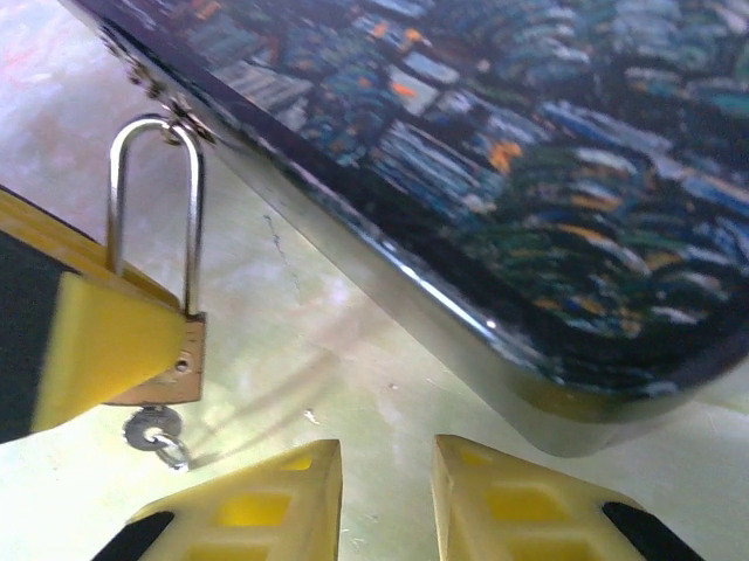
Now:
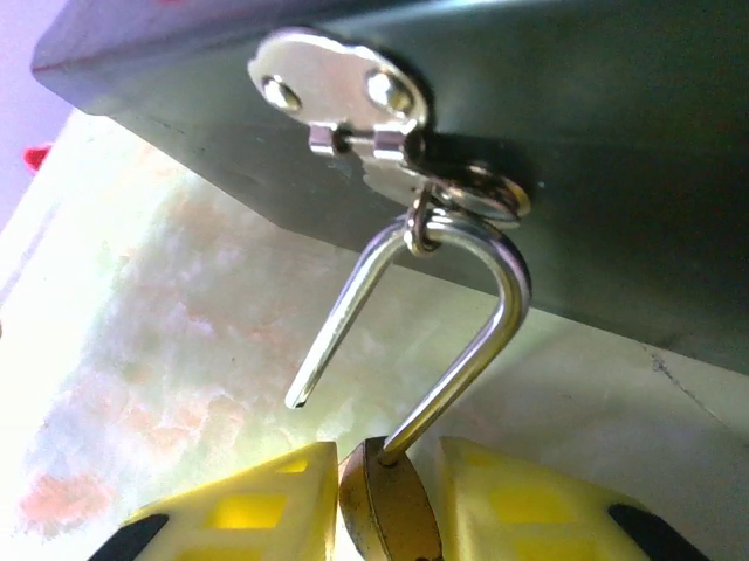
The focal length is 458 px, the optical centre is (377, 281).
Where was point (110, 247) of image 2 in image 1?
out of view
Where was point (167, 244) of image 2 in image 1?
[13, 145]
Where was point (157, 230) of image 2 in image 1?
[5, 133]
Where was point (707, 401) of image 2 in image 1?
[286, 256]
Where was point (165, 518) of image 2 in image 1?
on the gripper
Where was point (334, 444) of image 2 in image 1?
on the gripper
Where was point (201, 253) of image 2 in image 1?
[42, 155]
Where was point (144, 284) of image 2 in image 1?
out of view
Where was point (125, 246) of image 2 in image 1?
out of view
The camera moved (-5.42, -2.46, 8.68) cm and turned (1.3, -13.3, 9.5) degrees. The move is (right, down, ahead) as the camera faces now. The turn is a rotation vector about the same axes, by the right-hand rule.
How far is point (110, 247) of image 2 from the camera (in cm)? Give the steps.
Same point in image 1: out of view, so can't triangulate
Depth ≈ 26.6 cm
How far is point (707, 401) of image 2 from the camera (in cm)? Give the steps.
Same point in image 1: (286, 256)
Lens distortion: small
Corrected for the turn = (286, 256) rotated by (-1.3, 13.3, -9.5) degrees = (391, 273)
Parallax in x = 391 - 707 = -316 px
Pixels from centre = 391 - 377 = 14 px
Depth = (focal length * move right - pixels from centre * move ahead) / parallax = (458 * (-5.42) - 14 * 8.68) / (-316) = (-2482.36 - 121.52) / (-316) = -2603.88 / (-316) = 8.2 cm
